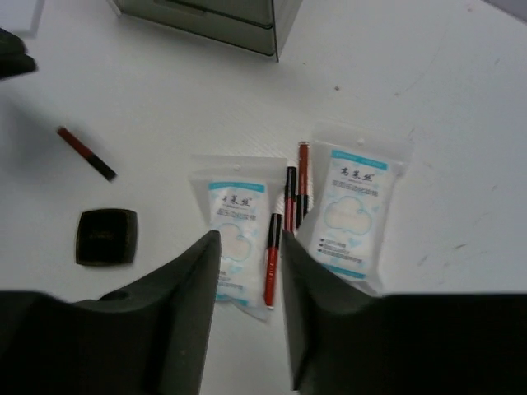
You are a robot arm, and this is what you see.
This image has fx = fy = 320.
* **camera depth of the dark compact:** 367 mm
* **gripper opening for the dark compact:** 68 mm
